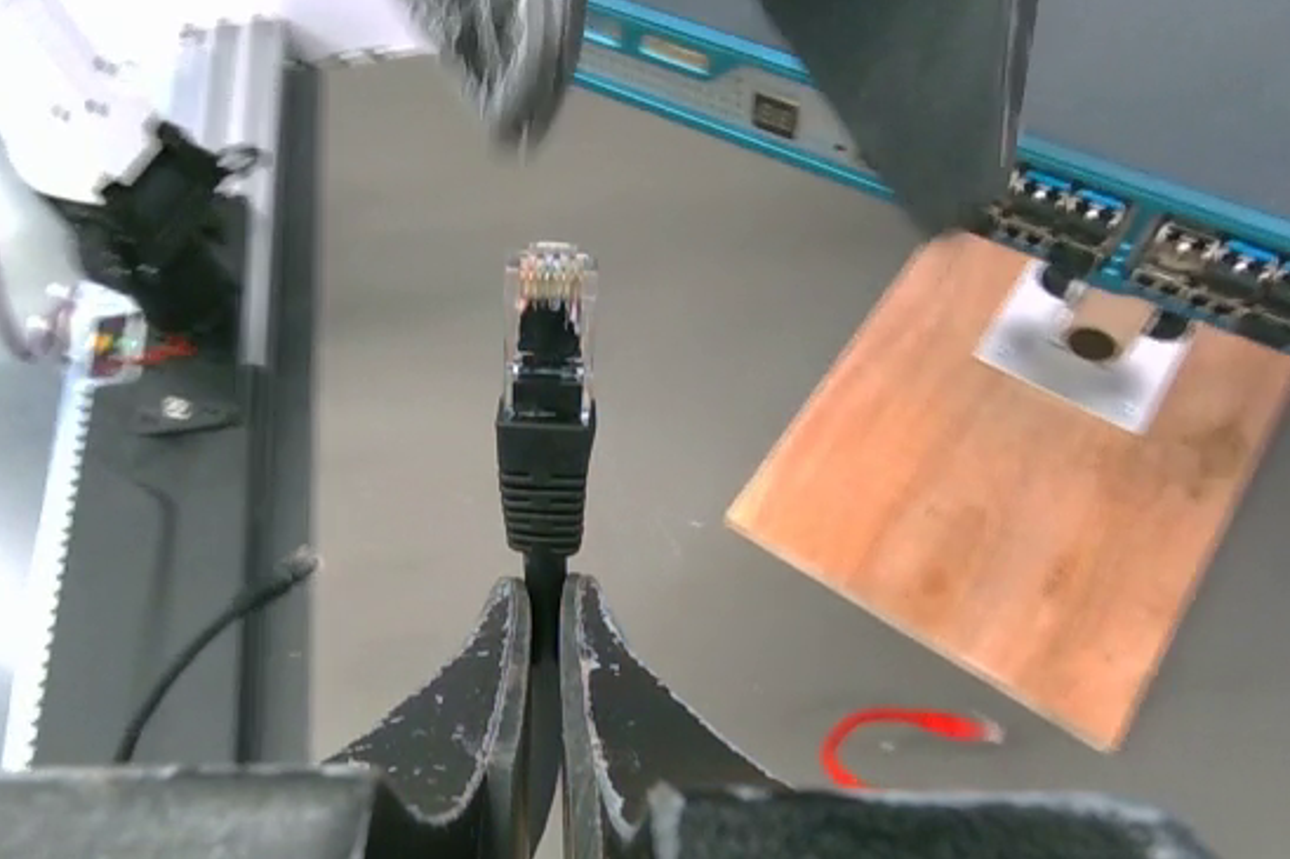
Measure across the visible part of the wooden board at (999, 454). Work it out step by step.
Actual span ≈ 22.3 cm
Edge pixels: (831, 371), (1208, 559)
Span in pixels = √((1208 − 831)² + (559 − 371)²) = 421 px
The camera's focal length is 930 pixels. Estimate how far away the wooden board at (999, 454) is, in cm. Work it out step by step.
Depth = focal length × actual span ÷ span in pixels = 930 × 22.3 ÷ 421 = 49.3 cm
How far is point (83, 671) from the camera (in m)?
0.519
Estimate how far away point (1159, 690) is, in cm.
46.5
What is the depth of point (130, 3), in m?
0.754
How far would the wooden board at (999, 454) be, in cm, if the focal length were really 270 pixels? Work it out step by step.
Depth = focal length × actual span ÷ span in pixels = 270 × 22.3 ÷ 421 = 14.3 cm
